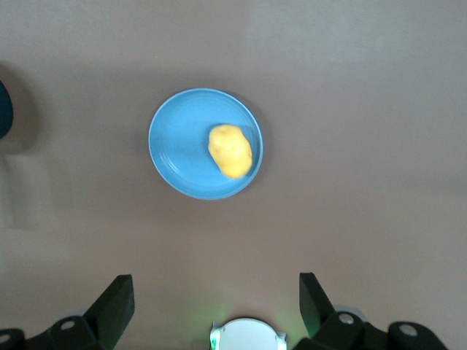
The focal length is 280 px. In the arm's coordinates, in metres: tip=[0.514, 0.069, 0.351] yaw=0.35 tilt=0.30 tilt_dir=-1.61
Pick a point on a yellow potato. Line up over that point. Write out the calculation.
Yellow potato: at (229, 147)
Where the gripper would land: (250, 132)
Offset right in the picture ≈ -0.031 m
Offset up in the picture ≈ -0.014 m
Picture right, in the arm's axes = (cos(yaw), sin(yaw)) = (cos(0.35), sin(0.35)) = (0.939, 0.343)
Picture up, in the arm's axes = (-sin(yaw), cos(yaw)) = (-0.343, 0.939)
Move = offset right × picture right + offset up × picture up = -0.031 × (0.939, 0.343) + (-0.014) × (-0.343, 0.939) = (-0.024, -0.024) m
New position = tip + move = (0.514, 0.069) + (-0.024, -0.024) = (0.490, 0.045) m
Distance to move = √((-0.024)² + (-0.024)²) = 0.034 m
Lined up before the move (within 0.02 m)? 0.034 ≥ 0.02, so no
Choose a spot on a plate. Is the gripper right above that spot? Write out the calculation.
Plate: at (182, 123)
Where the gripper would land: (250, 132)
Offset right in the picture ≈ -0.118 m
Offset up in the picture ≈ 0.014 m
Picture right, in the arm's axes = (cos(yaw), sin(yaw)) = (cos(0.35), sin(0.35)) = (0.939, 0.343)
Picture up, in the arm's axes = (-sin(yaw), cos(yaw)) = (-0.343, 0.939)
Move = offset right × picture right + offset up × picture up = -0.118 × (0.939, 0.343) + 0.014 × (-0.343, 0.939) = (-0.116, -0.027) m
New position = tip + move = (0.514, 0.069) + (-0.116, -0.027) = (0.398, 0.042) m
Distance to move = √((-0.116)² + (-0.027)²) = 0.119 m
Lined up (within 0.02 m)? 0.119 ≥ 0.02, so no
